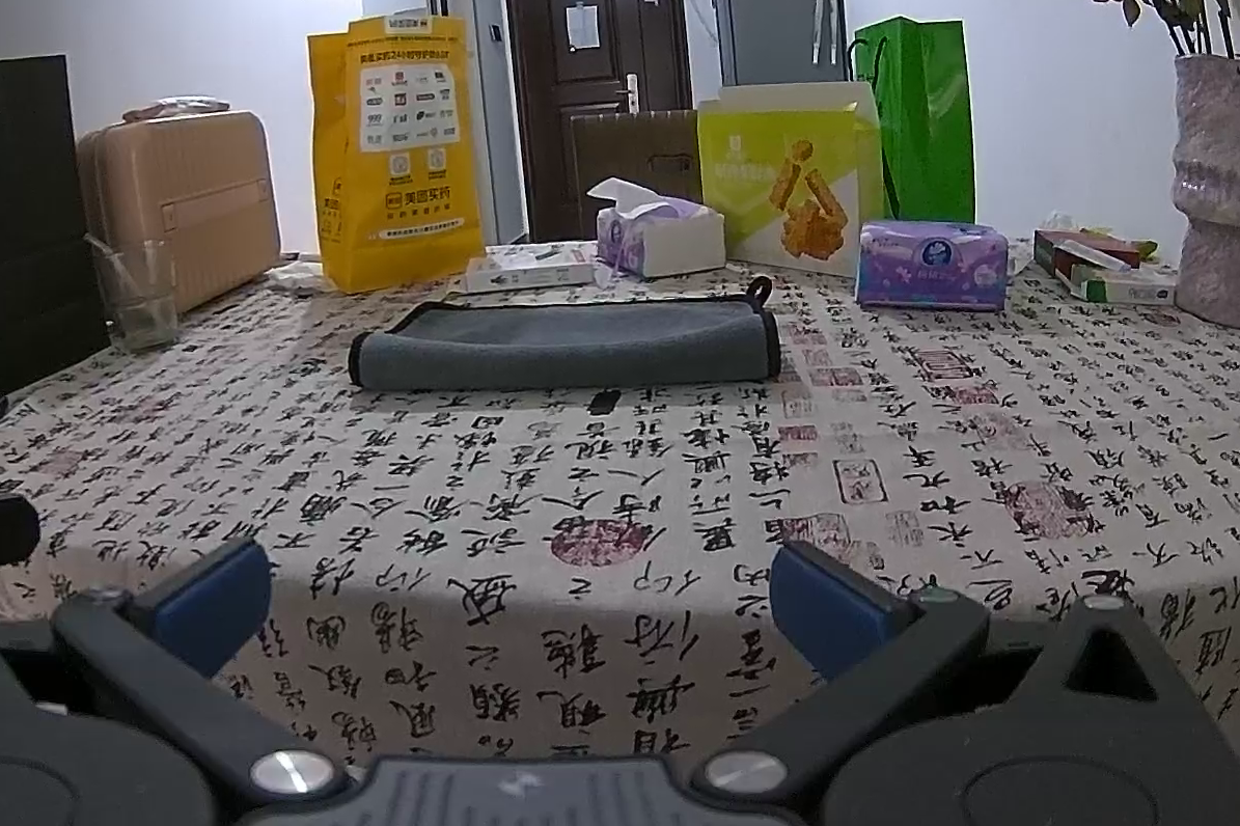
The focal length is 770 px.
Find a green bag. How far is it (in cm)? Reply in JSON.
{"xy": [910, 63], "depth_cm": 69.5}
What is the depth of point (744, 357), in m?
0.484
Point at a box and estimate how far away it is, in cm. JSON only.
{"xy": [644, 237], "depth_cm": 77.8}
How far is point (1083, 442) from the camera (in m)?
0.345
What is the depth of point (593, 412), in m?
0.468
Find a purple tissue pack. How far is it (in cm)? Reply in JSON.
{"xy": [927, 265], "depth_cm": 58.9}
